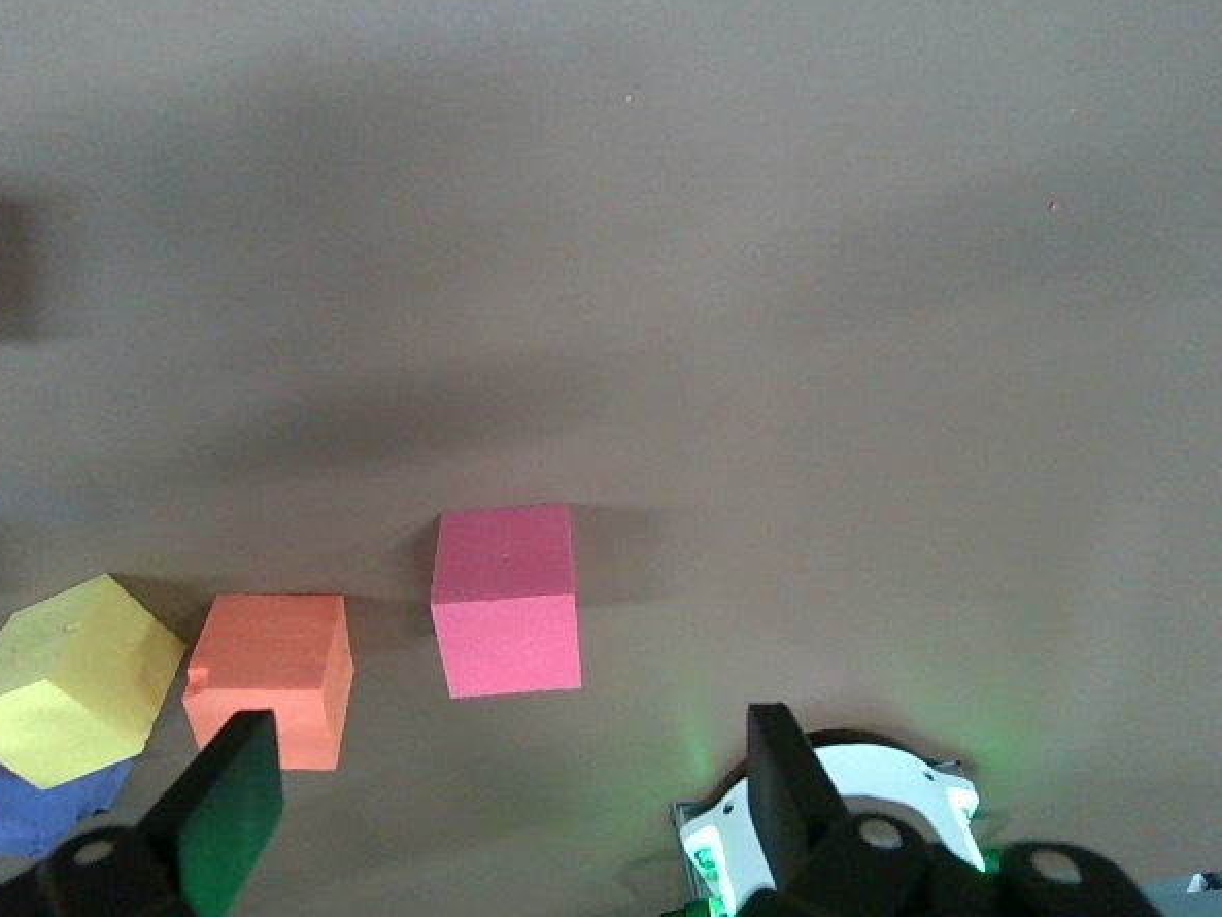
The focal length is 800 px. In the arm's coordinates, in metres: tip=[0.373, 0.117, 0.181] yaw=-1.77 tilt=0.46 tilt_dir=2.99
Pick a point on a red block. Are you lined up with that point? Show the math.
Red block: at (507, 600)
Where the gripper would land: (523, 321)
Offset right in the picture ~ -0.010 m
Offset up in the picture ~ -0.098 m
Picture right, in the arm's axes = (cos(yaw), sin(yaw)) = (cos(-1.77), sin(-1.77)) = (-0.198, -0.980)
Picture up, in the arm's axes = (-sin(yaw), cos(yaw)) = (0.980, -0.198)
Move = offset right * picture right + offset up * picture up = -0.010 * (-0.198, -0.980) + (-0.098) * (0.980, -0.198) = (-0.094, 0.029) m
Goal = tip + move = (0.373, 0.117) + (-0.094, 0.029) = (0.279, 0.146) m
Distance to move = sqrt((-0.094)**2 + 0.029**2) = 0.098 m
Lined up (within 0.02 m)? 0.098 >= 0.02, so no
